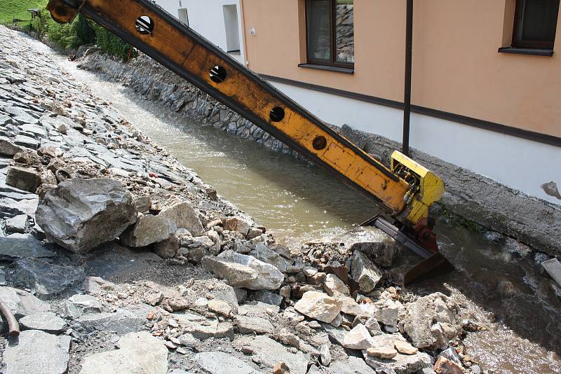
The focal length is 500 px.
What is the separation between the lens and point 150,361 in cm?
289

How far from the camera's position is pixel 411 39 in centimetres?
735

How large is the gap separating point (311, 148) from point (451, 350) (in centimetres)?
233

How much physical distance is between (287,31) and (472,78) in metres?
5.07

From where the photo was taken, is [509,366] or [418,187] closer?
[509,366]

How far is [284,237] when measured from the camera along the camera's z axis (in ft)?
21.9

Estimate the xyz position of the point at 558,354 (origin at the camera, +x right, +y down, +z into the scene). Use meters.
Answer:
(2.55, 1.53, 4.59)

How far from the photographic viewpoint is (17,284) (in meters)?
3.46

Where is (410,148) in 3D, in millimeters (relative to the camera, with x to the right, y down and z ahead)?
(2042, -600, 7863)

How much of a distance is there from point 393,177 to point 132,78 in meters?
13.7

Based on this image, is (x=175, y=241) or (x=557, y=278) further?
(x=557, y=278)

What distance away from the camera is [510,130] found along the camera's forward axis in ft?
20.4

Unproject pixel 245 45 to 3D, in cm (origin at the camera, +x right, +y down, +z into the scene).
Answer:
(-90, -360, 1276)

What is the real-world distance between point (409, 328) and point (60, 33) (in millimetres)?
26351

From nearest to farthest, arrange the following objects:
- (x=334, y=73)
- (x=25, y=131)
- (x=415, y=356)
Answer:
(x=415, y=356) < (x=25, y=131) < (x=334, y=73)

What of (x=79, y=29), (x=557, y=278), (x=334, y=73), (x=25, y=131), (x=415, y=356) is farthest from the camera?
(x=79, y=29)

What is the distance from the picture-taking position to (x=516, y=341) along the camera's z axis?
477cm

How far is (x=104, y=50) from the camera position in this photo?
21141 millimetres

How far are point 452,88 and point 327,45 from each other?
11.3ft

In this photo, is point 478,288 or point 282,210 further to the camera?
point 282,210

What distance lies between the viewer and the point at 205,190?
23.9 ft

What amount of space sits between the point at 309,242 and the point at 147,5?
329cm

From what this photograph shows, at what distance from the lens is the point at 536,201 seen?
236 inches
